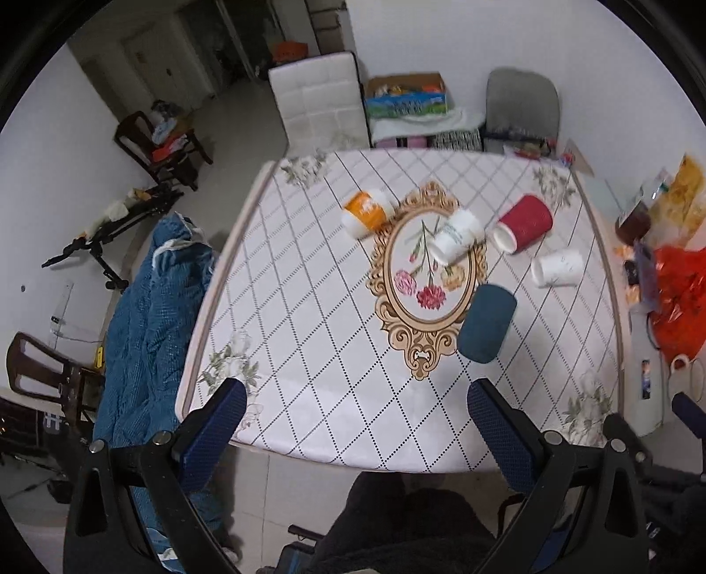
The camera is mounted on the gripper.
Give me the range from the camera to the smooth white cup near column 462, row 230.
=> The smooth white cup near column 462, row 230 sits about 0.41 m away.
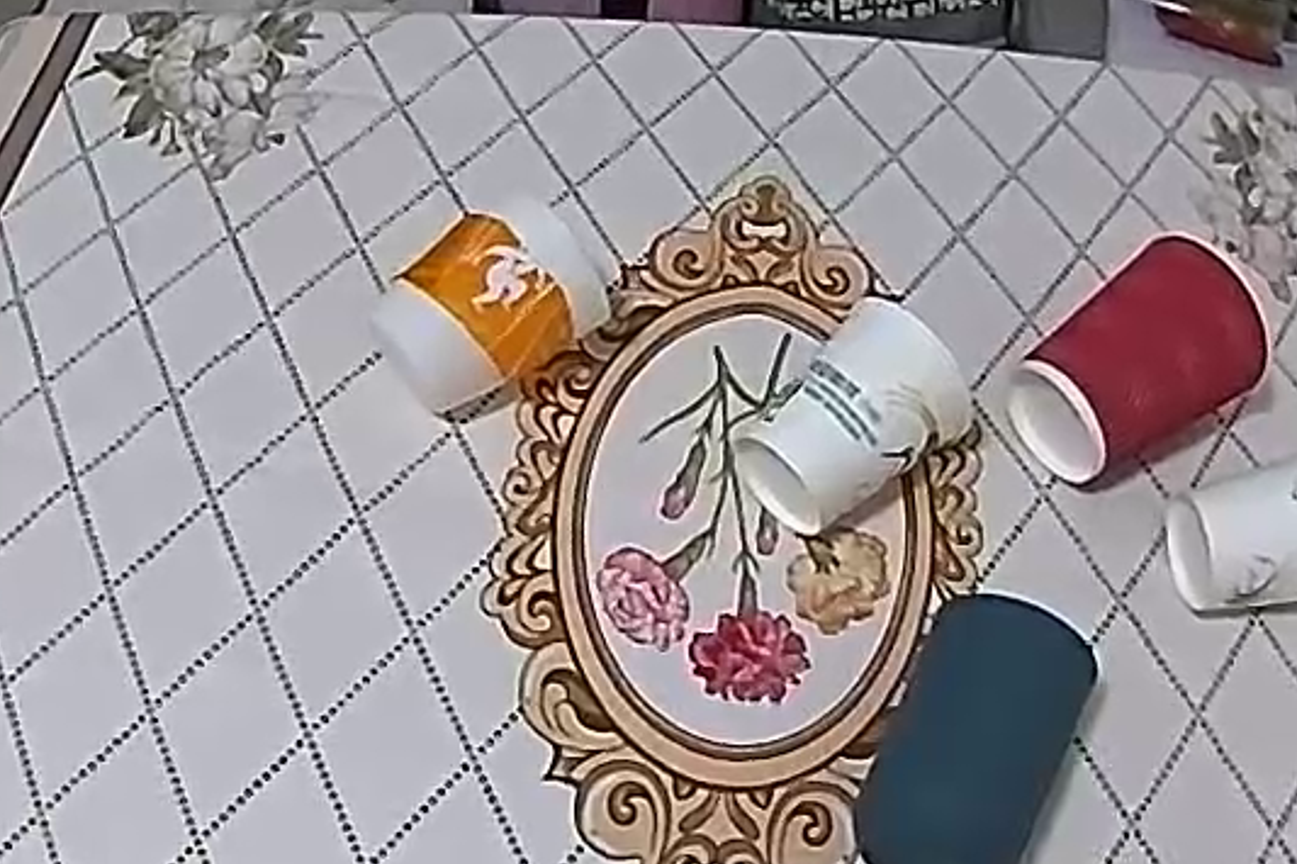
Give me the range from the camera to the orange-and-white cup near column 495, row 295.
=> The orange-and-white cup near column 495, row 295 sits about 0.63 m away.
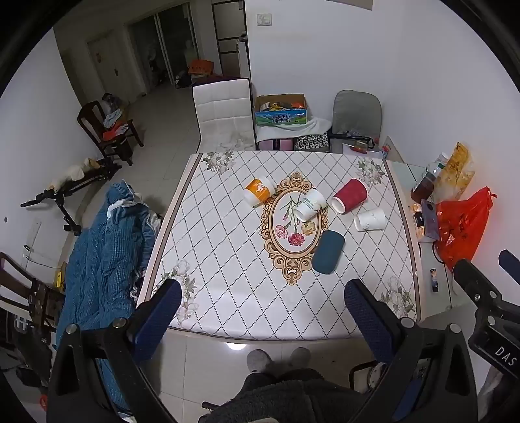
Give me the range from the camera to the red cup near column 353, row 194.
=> The red cup near column 353, row 194 sits about 0.57 m away.
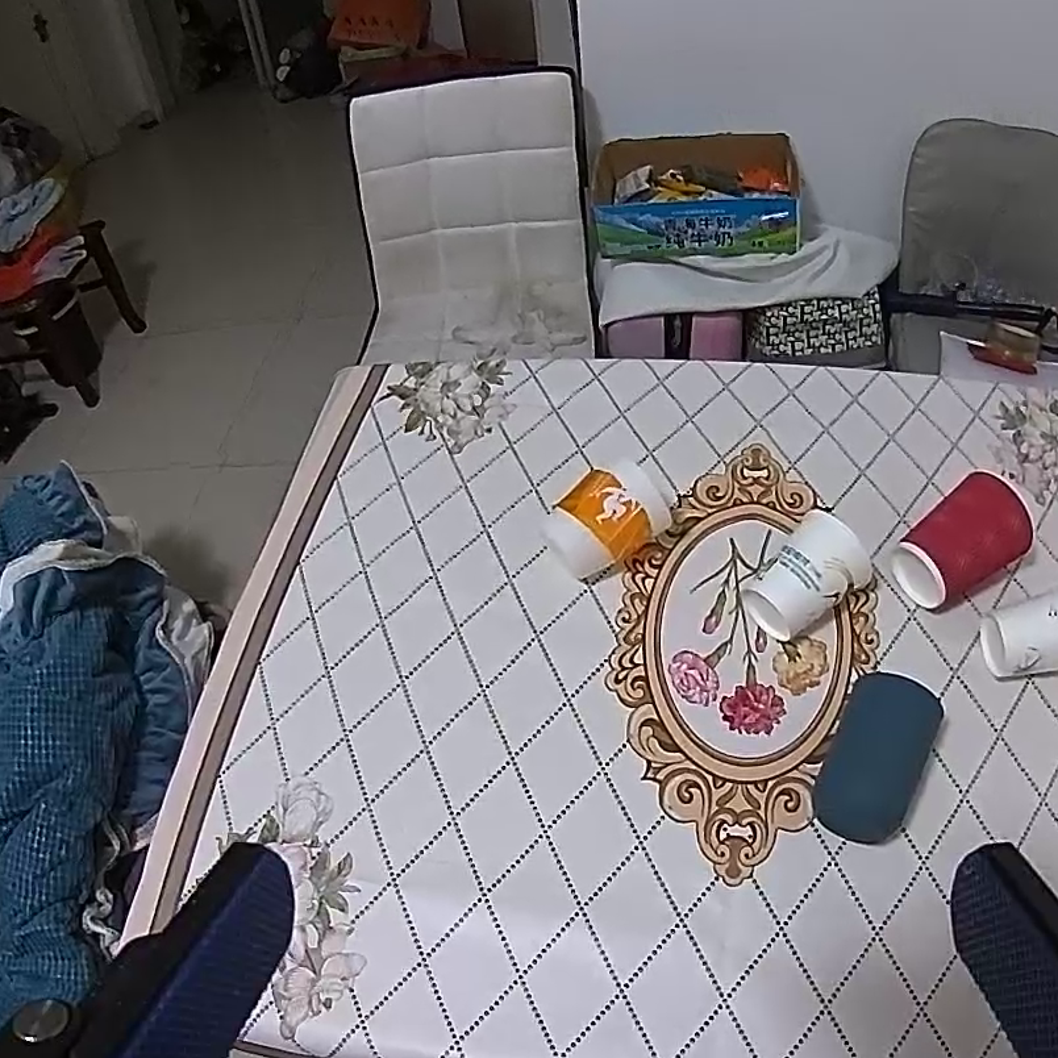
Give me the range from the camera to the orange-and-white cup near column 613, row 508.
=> The orange-and-white cup near column 613, row 508 sits about 0.62 m away.
